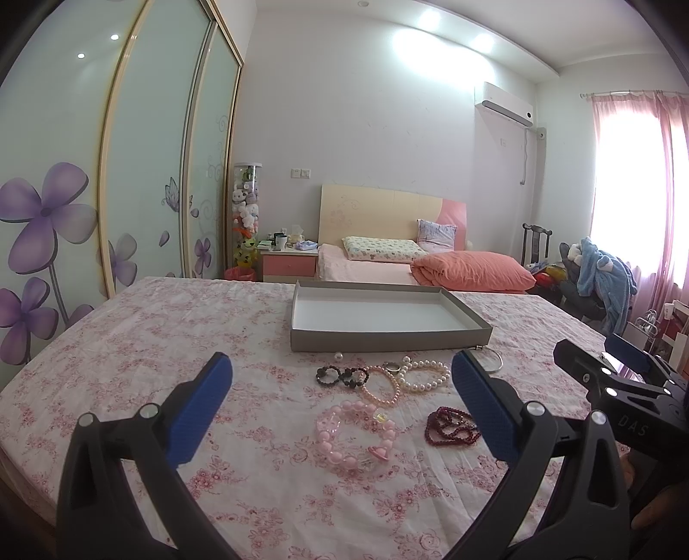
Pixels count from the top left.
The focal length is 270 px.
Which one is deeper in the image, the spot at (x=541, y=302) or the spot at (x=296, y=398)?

spot at (x=541, y=302)

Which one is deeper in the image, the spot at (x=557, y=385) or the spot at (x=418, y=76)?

spot at (x=418, y=76)

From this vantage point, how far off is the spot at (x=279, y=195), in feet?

7.4

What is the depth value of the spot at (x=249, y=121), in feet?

6.5

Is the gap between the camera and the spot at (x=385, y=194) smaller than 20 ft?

Yes

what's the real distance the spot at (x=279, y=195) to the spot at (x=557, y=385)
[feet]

7.8

